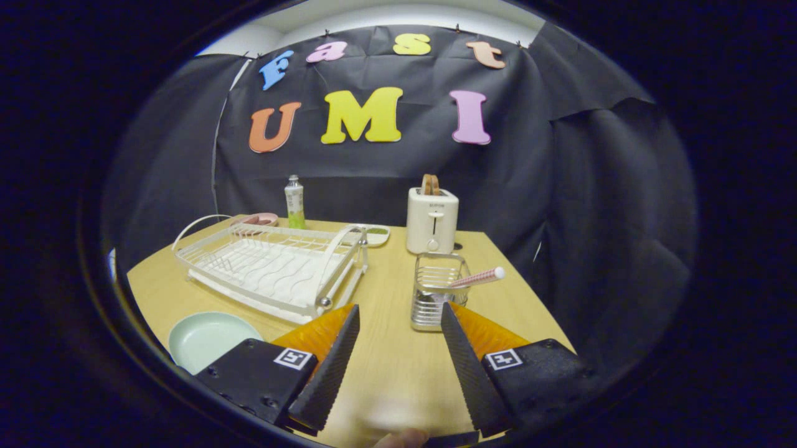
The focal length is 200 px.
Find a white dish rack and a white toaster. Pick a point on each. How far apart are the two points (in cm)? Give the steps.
White dish rack: pixel (278, 268), depth: about 36.1 cm
White toaster: pixel (433, 209), depth: about 46.1 cm
Gap in the image plane: about 36.9 cm
Depth gap = 46.1 - 36.1 = 10.0 cm
Straight-line distance = sqrt(gap in the image plane^2 + depth gap^2) = sqrt(36.9^2 + 10.0^2) = 38.2 cm
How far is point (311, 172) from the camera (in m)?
0.77
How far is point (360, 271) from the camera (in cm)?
39.0
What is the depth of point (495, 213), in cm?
80.8
